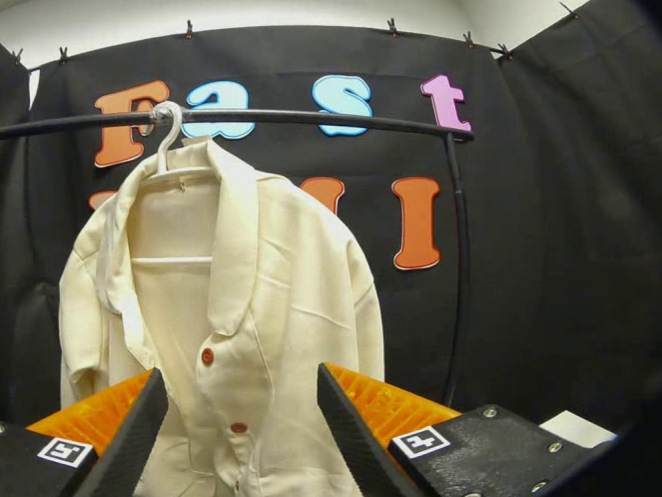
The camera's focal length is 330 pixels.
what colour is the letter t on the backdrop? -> Pinkish purple
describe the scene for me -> A garment hangs from a rail in front of a dark cloth backdrop with cut-out letters on it. Clips hold the backdrop up along its top edge, with a pale wall above. Two gripper fingers reach in from the bottom of the view.
Is it the cream jacket at (230,323) or the point at (54,50) that's farther from the camera? Tell me briefly. -> Farther: the point at (54,50)
how far away is the black rail at (288,117) from the camera in this shot
Tell me briefly. -> Maybe 15.1 inches.
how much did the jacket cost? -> Can't tell from the photo
